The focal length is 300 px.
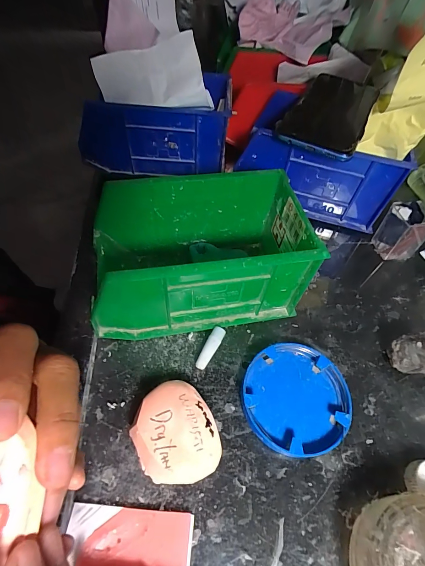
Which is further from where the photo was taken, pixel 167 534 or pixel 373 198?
pixel 373 198

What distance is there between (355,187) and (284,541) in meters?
0.308

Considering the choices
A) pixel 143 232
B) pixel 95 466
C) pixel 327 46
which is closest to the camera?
pixel 95 466

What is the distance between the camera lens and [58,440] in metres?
0.112

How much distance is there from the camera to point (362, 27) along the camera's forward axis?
0.414 m

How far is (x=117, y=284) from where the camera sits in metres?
0.192

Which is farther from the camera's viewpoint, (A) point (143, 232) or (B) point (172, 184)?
(A) point (143, 232)

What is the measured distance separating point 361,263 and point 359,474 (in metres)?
0.234

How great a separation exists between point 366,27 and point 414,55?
28.0 centimetres

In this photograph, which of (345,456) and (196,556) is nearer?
(196,556)

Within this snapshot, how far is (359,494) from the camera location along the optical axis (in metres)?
0.205

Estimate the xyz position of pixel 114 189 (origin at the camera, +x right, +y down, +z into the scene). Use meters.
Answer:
(-0.078, -0.075, 0.241)

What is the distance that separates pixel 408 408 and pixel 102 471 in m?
0.234

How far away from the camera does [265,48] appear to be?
443 millimetres

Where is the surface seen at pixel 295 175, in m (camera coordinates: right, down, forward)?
(0.089, -0.116, 0.327)

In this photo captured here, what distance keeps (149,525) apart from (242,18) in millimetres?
568

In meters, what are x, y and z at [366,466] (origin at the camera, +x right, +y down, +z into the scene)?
(0.109, 0.131, 0.215)

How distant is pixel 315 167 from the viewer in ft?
1.011

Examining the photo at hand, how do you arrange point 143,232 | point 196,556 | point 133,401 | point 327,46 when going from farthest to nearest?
point 327,46, point 143,232, point 133,401, point 196,556

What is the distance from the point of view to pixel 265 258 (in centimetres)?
20.1

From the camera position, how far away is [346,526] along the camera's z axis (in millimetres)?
194

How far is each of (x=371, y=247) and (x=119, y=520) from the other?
0.343 meters

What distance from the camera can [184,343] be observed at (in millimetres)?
264
